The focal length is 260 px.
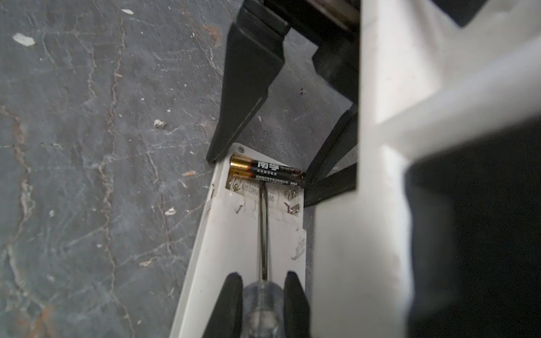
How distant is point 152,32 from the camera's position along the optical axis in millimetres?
159

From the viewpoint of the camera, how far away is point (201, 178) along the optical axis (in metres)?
0.140

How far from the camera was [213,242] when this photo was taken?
0.128 m

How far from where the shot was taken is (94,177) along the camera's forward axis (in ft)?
0.373

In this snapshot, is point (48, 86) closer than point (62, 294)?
No

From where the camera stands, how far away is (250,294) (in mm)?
95

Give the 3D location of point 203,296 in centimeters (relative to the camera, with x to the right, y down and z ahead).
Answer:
(-3.0, 5.3, 11.9)

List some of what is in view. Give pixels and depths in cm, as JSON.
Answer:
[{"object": "screwdriver", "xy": [262, 322], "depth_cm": 7.7}]

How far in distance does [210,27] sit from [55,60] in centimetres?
10.5

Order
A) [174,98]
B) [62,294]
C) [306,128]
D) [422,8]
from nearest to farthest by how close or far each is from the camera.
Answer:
[422,8] → [62,294] → [174,98] → [306,128]

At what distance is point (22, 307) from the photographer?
8.9 cm

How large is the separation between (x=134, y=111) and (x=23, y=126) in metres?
0.045

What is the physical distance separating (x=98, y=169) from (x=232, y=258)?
7.3 cm

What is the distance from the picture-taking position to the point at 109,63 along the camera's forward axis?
5.37 inches

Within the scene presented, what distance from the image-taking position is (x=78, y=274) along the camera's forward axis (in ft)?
0.327

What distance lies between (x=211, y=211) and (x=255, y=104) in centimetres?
5.9

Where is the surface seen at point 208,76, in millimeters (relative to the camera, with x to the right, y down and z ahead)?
(-43, -60, 170)

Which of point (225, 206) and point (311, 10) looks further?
point (225, 206)
